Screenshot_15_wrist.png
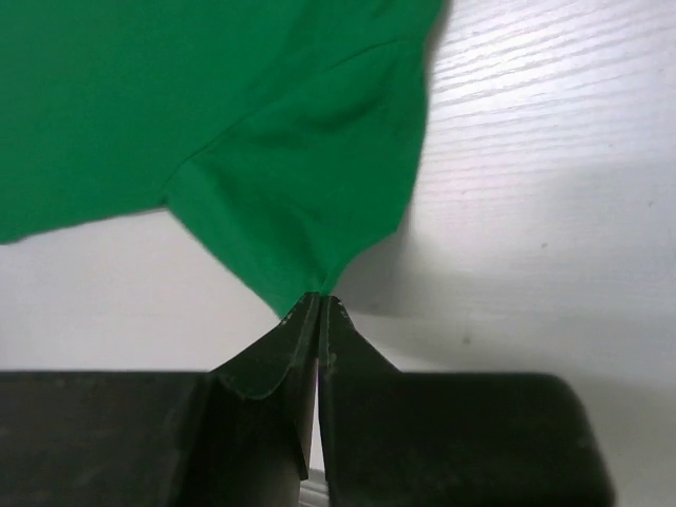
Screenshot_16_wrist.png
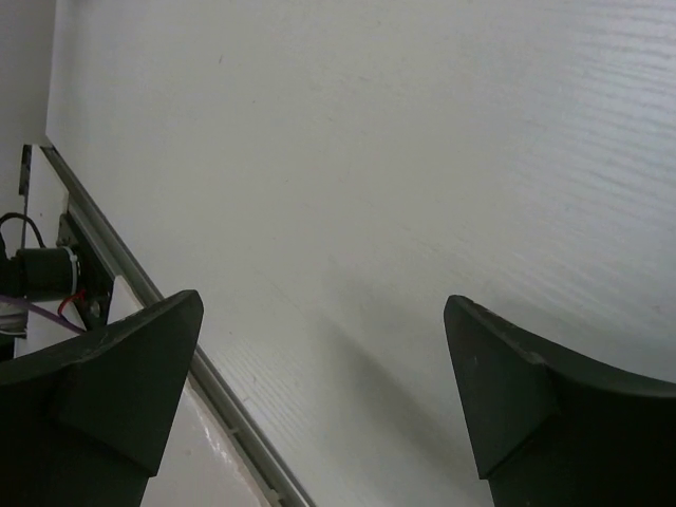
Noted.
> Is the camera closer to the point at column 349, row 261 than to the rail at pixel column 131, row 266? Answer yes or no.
yes
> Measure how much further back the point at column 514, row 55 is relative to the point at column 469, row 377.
1.0 inches
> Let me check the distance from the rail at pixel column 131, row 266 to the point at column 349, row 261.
11.5 inches
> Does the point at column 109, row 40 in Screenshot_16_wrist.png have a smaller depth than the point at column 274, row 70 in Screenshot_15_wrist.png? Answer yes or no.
no
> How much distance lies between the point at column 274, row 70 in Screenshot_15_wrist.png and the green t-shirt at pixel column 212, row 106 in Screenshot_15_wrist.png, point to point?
1.9 inches
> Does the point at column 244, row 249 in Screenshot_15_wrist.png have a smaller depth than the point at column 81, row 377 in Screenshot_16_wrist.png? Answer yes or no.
no
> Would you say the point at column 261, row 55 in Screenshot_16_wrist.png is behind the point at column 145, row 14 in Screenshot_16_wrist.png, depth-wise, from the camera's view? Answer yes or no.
no
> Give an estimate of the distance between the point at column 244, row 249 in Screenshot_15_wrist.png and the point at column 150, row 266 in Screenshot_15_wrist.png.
4.1 inches
